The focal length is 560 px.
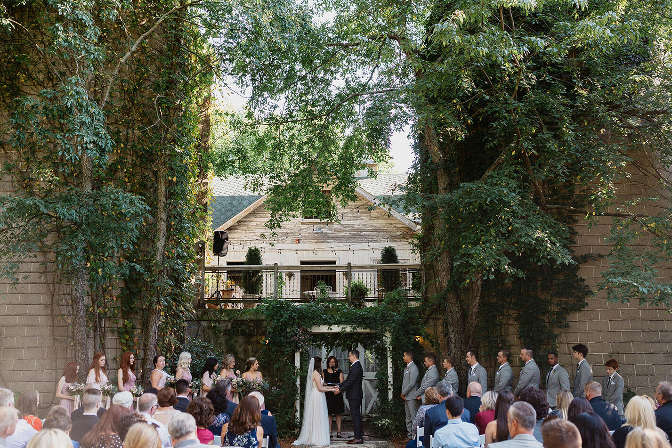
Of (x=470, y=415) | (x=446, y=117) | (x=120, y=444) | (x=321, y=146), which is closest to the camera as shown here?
(x=120, y=444)

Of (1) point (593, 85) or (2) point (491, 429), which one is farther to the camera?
(1) point (593, 85)

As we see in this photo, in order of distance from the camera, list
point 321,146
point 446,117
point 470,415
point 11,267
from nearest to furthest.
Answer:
1. point 470,415
2. point 11,267
3. point 446,117
4. point 321,146

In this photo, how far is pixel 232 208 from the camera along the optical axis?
79.4ft

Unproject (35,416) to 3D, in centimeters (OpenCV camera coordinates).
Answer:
(-300, 192, 556)

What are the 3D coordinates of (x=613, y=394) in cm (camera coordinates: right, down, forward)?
(430, 263, 868)

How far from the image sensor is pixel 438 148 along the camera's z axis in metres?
12.6

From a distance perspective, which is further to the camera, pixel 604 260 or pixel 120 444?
pixel 604 260

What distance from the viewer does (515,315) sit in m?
11.3

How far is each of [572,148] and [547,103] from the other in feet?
3.02

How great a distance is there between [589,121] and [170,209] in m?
8.65

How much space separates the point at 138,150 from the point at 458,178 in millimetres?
6972

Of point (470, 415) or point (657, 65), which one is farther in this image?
point (657, 65)

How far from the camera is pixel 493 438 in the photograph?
16.1 ft

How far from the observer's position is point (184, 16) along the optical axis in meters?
12.0

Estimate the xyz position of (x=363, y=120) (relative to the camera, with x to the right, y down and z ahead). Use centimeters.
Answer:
(56, -209, 1136)

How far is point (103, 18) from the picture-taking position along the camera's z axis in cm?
954

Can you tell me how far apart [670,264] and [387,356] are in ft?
20.5

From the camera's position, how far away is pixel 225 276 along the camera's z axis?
1597 cm

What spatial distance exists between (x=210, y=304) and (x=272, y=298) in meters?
1.74

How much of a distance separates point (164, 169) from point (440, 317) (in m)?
7.23

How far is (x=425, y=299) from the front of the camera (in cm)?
1419

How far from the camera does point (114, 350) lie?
1067 cm
